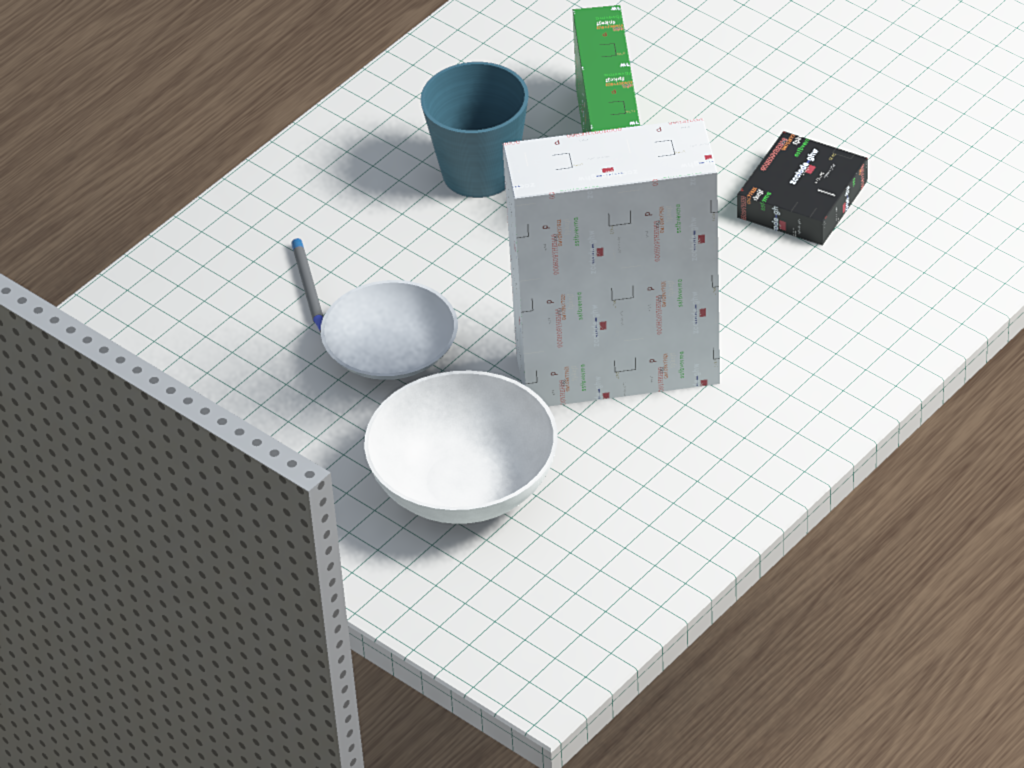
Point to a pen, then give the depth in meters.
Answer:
[307, 282], 3.229 meters

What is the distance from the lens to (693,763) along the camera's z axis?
4069mm

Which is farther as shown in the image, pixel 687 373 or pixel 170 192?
pixel 170 192

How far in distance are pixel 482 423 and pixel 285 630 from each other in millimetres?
555

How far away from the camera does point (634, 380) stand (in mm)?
3123

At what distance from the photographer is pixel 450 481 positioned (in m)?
3.07

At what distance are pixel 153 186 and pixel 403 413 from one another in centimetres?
168.3

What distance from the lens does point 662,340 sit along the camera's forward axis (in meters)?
3.10

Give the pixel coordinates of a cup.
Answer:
(474, 123)

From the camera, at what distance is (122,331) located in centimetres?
321.2

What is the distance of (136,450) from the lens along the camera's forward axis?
2570mm

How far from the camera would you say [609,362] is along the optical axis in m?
3.11

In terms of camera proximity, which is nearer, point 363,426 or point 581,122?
point 363,426

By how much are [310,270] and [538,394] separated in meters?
0.24

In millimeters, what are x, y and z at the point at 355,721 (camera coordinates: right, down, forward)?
(-102, 219, 2623)

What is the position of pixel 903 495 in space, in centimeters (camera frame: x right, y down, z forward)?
(41.9, 11.9, 431.6)

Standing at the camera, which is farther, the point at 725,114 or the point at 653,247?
the point at 725,114

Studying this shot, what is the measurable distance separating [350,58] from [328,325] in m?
1.72

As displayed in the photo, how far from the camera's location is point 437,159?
3.30 meters
